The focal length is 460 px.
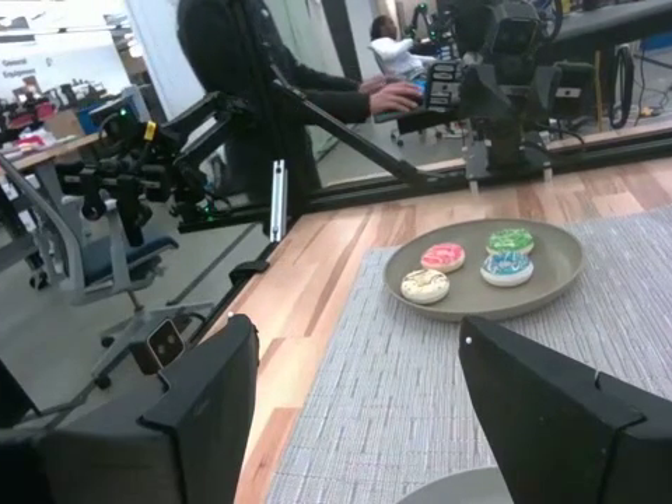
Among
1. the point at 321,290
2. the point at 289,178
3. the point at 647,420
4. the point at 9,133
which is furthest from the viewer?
the point at 9,133

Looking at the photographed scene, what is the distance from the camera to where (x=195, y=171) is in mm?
870

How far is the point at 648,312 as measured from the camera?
0.382m

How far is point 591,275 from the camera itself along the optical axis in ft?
1.478

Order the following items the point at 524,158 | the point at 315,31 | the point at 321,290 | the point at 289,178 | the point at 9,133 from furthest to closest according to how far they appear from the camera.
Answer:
the point at 315,31
the point at 9,133
the point at 289,178
the point at 524,158
the point at 321,290

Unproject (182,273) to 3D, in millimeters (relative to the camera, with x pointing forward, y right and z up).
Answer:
(2937, -1012, -143)

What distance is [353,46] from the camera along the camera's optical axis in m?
4.742

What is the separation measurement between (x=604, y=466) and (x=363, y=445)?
0.295 metres

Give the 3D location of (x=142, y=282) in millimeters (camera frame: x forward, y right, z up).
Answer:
(1915, -839, -130)

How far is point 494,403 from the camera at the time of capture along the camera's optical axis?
0.294ft

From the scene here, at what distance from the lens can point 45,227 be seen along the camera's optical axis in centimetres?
206.5

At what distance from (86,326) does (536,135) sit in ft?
8.722

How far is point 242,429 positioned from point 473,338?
5.2 cm

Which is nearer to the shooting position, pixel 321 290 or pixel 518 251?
pixel 518 251

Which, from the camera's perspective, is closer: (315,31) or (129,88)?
(129,88)

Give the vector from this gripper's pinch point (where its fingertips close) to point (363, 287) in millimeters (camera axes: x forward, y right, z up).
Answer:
(433, 26, -23)

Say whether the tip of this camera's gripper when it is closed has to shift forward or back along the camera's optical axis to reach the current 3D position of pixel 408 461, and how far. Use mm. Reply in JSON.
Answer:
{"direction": "forward", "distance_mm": 202}

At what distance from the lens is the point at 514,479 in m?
0.084

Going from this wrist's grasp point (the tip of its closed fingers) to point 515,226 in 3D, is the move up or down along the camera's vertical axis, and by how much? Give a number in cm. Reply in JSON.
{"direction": "up", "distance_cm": 5.0}

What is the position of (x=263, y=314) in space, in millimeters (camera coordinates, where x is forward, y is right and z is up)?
(548, -88, -76)

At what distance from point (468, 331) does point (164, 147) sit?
0.846 meters

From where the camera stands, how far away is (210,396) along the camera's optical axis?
71mm

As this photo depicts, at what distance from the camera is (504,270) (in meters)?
0.462

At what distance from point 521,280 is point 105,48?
4.923 metres

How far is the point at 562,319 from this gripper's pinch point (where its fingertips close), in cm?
35.2

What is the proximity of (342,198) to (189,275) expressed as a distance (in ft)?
7.504
